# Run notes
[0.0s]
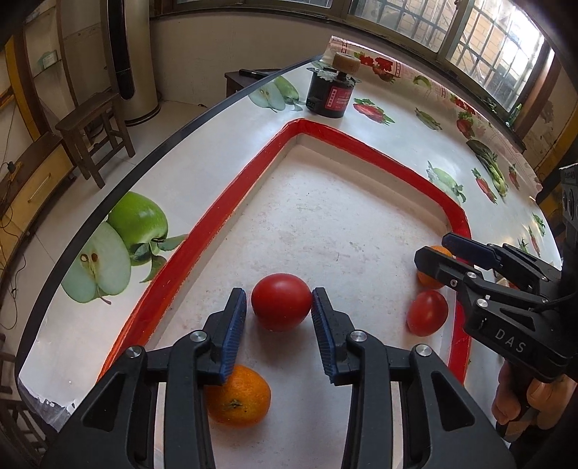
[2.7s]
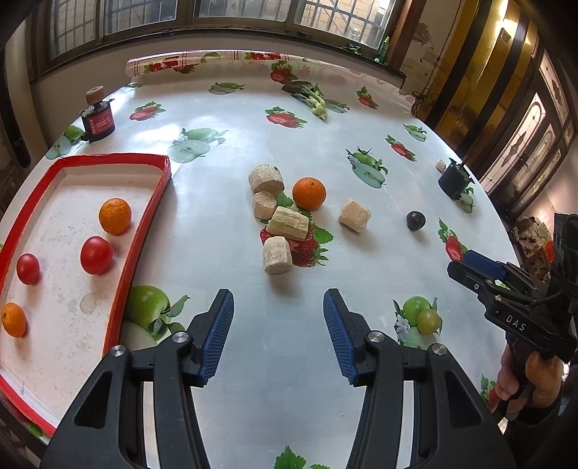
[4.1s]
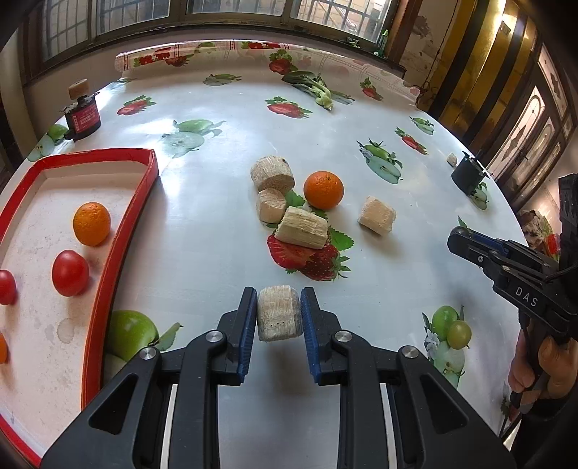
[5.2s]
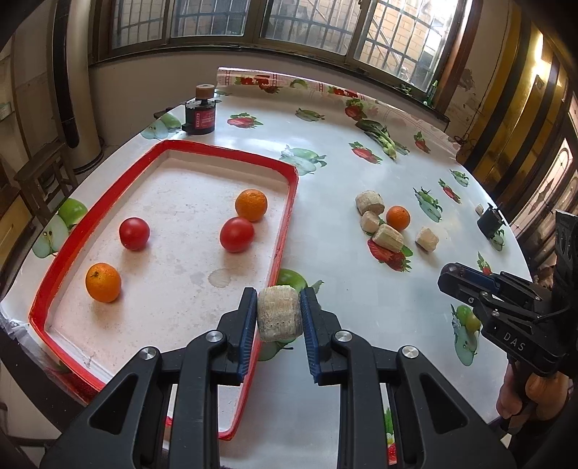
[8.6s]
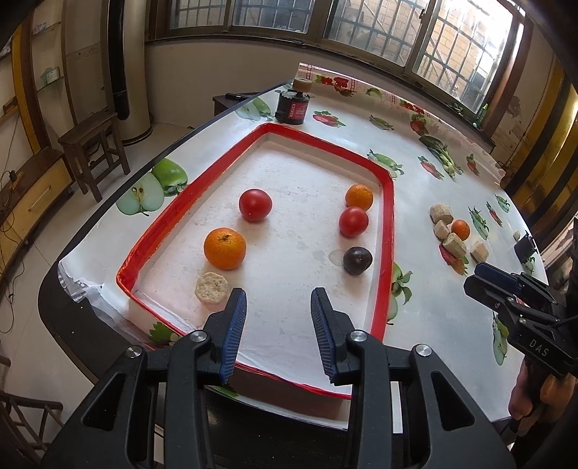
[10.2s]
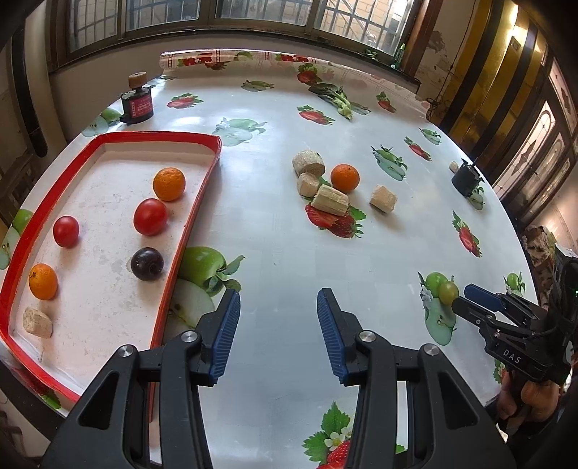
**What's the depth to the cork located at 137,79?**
About 24.3 centimetres.

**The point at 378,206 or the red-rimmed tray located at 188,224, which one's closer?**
The red-rimmed tray located at 188,224.

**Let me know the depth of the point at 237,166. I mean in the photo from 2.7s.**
About 26.5 centimetres.

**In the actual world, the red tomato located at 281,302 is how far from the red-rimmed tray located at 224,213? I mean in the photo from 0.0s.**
About 6.8 centimetres.

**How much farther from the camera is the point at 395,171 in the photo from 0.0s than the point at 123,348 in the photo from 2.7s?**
12.7 centimetres.

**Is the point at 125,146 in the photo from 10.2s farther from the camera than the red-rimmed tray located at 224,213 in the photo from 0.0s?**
Yes.

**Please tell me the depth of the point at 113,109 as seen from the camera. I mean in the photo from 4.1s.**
About 27.4 centimetres.

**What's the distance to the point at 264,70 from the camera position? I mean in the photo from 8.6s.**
About 118.1 centimetres.

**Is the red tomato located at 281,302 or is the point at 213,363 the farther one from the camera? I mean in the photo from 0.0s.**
The red tomato located at 281,302.

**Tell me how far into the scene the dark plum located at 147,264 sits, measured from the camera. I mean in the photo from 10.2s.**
About 14.9 centimetres.

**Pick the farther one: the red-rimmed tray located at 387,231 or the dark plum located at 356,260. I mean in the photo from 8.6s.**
The red-rimmed tray.

